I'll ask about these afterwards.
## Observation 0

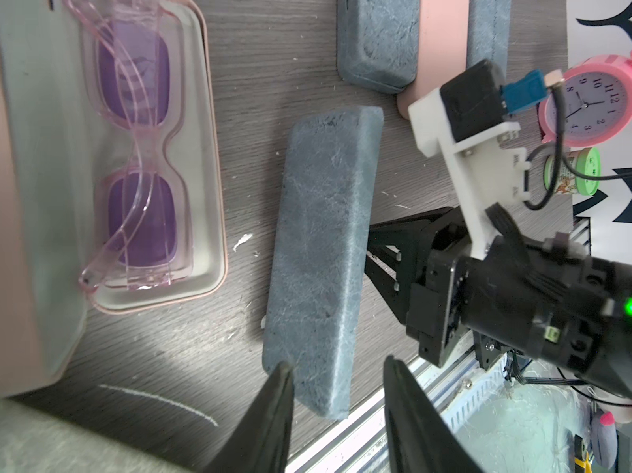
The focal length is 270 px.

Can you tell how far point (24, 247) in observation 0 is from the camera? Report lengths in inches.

~3.3 inches

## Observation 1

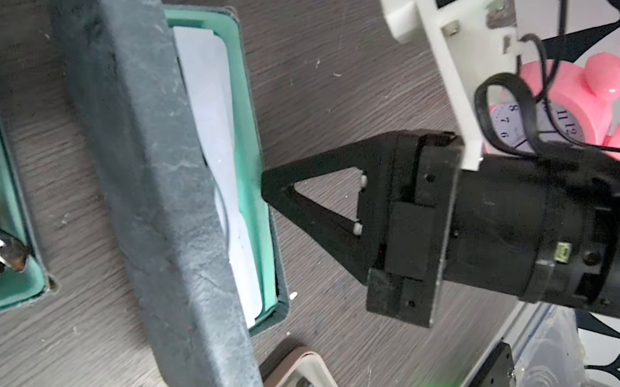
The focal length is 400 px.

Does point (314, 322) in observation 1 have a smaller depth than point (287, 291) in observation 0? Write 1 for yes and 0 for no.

0

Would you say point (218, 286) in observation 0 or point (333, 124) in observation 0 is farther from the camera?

point (218, 286) in observation 0

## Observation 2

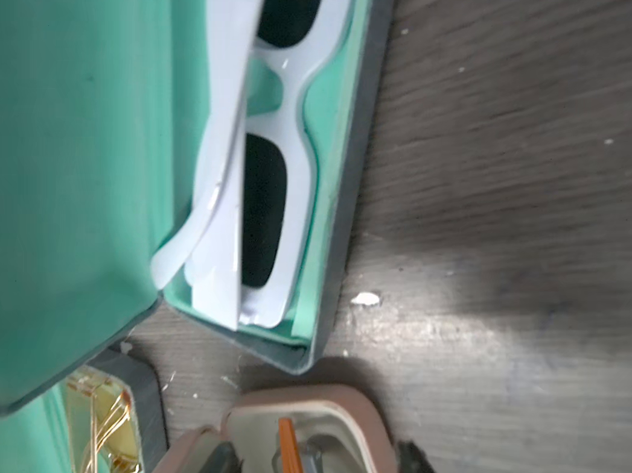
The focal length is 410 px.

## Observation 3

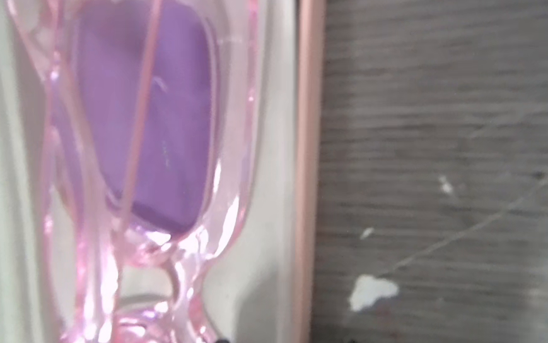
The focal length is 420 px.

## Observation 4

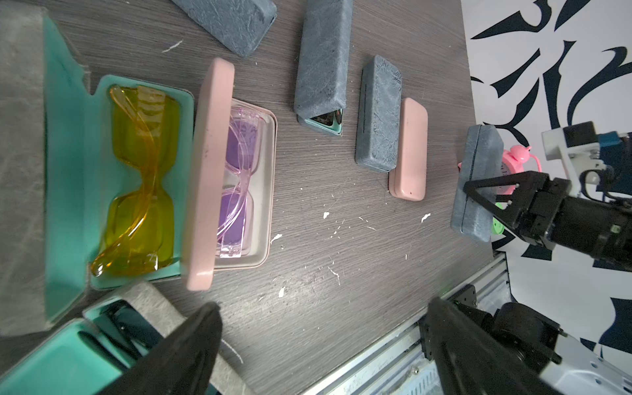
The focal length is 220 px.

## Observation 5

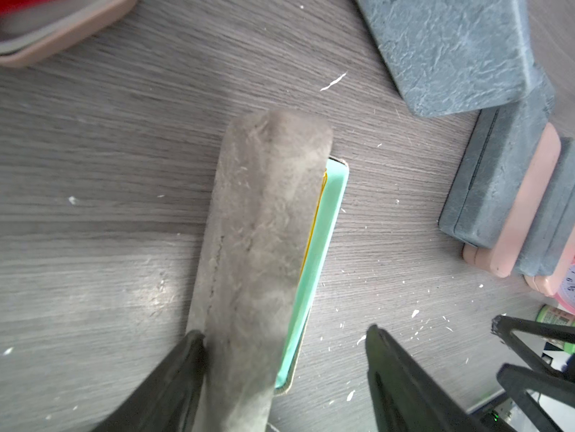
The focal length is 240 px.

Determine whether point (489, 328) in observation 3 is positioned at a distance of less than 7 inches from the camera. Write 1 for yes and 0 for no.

1

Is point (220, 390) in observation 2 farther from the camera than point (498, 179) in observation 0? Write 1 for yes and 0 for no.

1

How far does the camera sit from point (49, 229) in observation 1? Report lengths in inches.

~6.8 inches

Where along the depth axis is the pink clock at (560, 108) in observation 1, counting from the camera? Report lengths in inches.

~13.4 inches

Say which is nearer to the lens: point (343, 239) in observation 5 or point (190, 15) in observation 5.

point (190, 15) in observation 5

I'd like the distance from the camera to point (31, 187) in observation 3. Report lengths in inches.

~4.1 inches

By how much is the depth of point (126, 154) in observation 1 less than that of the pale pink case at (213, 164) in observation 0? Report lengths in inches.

1.7 inches

